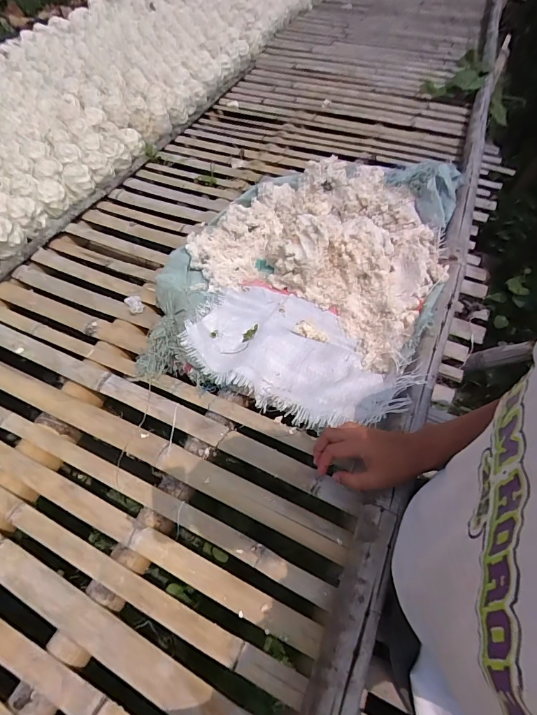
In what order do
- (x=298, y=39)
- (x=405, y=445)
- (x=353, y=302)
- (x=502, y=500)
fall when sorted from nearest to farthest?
(x=502, y=500)
(x=405, y=445)
(x=353, y=302)
(x=298, y=39)

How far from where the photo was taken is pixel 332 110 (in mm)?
1472

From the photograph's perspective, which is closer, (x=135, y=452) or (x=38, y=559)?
(x=38, y=559)

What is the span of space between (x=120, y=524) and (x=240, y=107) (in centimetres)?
154.3

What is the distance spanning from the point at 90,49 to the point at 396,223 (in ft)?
5.185

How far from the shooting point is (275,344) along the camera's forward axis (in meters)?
0.756

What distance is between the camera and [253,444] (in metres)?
0.665

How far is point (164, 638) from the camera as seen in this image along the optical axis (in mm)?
513

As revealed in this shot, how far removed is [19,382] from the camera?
757mm

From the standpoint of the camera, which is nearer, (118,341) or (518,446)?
(518,446)

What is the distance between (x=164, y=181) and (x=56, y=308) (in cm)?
56.8

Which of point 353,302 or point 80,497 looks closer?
point 80,497

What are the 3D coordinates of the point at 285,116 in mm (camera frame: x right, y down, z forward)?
(63, -887, 1440)

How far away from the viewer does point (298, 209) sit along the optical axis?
0.936 metres

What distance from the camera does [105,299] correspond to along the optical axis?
0.890 metres

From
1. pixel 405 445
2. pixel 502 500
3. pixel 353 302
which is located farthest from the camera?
pixel 353 302

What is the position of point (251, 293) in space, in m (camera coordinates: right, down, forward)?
(-0.038, -0.142, 0.872)

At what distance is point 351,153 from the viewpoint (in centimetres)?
126.5

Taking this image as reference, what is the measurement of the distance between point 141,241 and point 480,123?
3.566 feet

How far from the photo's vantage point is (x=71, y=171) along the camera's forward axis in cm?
106.4

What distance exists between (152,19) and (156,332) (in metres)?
2.007

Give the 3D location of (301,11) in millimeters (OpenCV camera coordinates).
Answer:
(183, -1954, 2212)

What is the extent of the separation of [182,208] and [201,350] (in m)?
0.576
